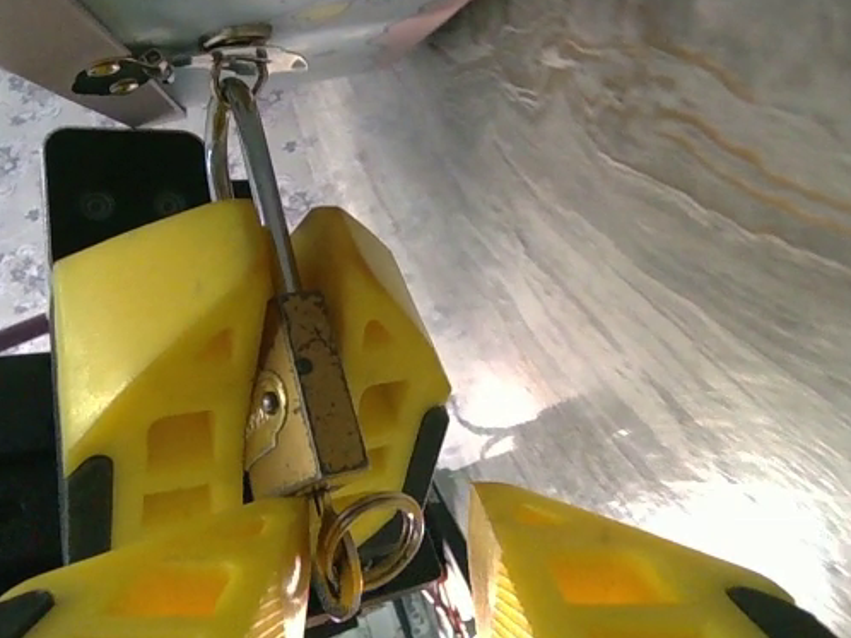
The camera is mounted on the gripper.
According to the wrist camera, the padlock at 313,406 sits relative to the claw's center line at 1.8 cm up.
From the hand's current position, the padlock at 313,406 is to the left.
